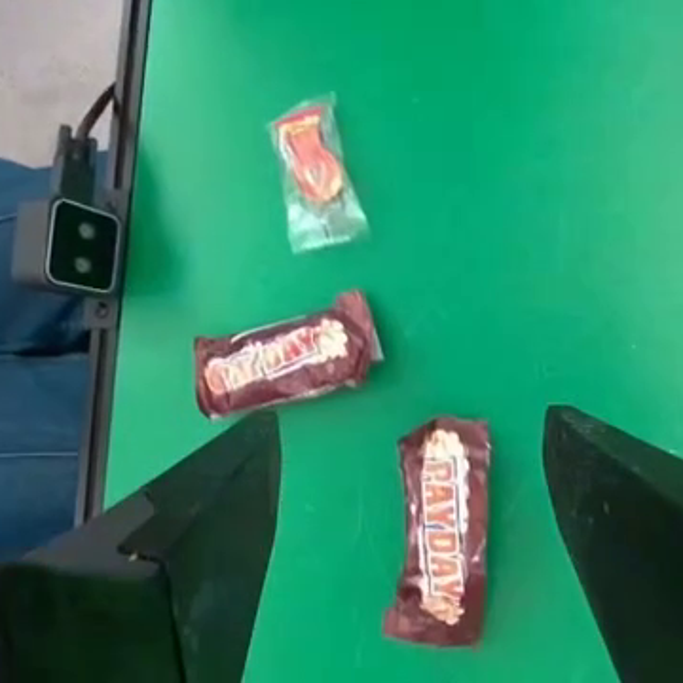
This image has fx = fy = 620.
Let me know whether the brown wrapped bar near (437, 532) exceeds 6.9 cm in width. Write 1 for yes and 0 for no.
0

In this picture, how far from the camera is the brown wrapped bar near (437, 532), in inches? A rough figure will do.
Approximately 10 in.

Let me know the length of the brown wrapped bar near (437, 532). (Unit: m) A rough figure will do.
Probably 0.09 m.

